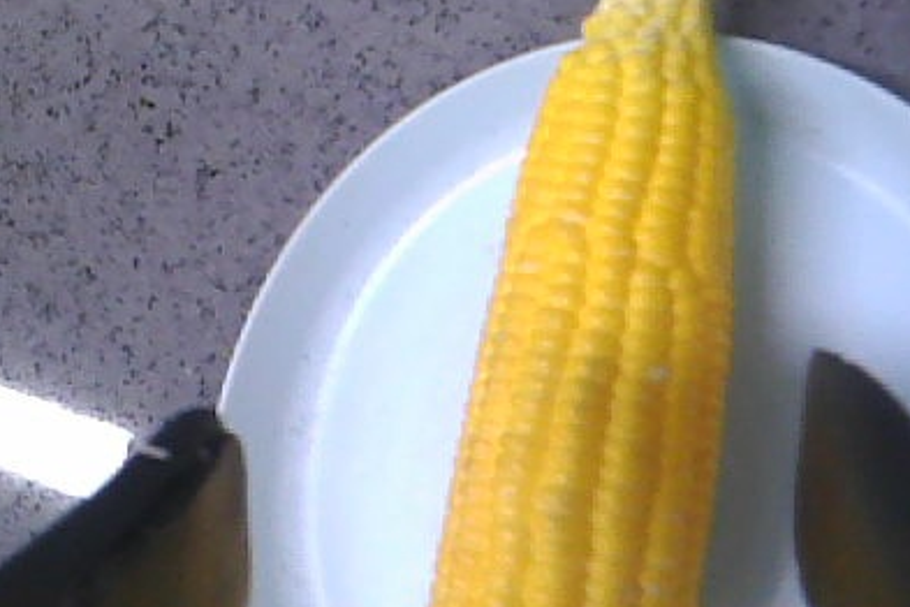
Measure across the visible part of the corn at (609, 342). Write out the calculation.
Real size ≈ 4.3 cm
Opposite edges: (487, 323), (727, 361)
Apparent size = sqrt((727 - 487)^2 + (361 - 323)^2) = 243 px
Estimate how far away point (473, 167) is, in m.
0.26
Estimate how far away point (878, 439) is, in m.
0.10
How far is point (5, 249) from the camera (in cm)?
32.6
